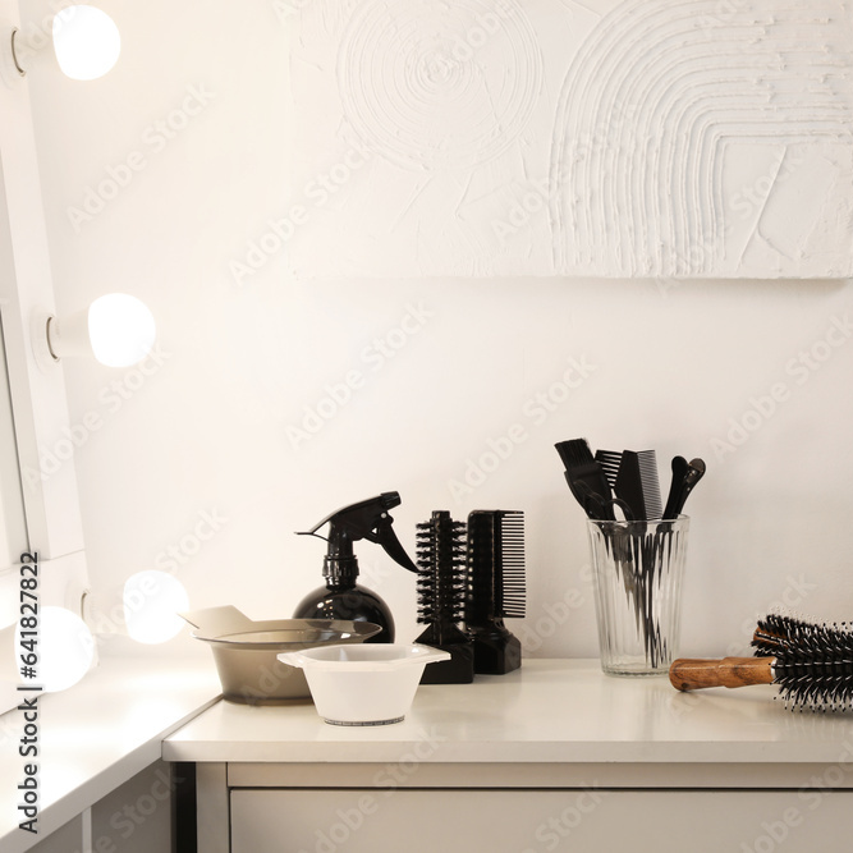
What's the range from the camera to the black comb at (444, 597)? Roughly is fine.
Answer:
Depth: 136 centimetres.
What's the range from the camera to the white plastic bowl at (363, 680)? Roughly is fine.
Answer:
Depth: 118 centimetres.
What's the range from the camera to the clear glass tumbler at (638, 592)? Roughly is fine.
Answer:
Depth: 135 centimetres.
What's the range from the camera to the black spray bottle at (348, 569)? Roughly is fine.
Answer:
Depth: 133 centimetres.
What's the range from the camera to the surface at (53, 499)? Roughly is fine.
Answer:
Depth: 136 centimetres.
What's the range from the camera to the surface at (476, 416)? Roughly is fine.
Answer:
Depth: 146 centimetres.
